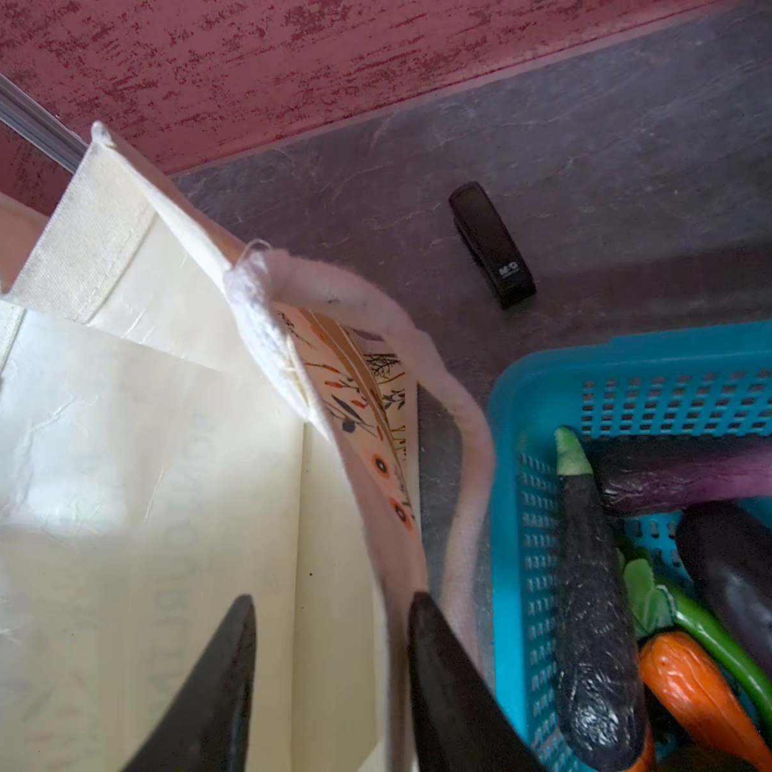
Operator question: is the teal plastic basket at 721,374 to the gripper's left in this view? No
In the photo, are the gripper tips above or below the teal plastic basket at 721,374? Below
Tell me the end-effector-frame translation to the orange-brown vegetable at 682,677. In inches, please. 7.6 inches right, 6.0 inches down, 2.9 inches forward
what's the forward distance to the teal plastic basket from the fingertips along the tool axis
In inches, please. 5.1 inches
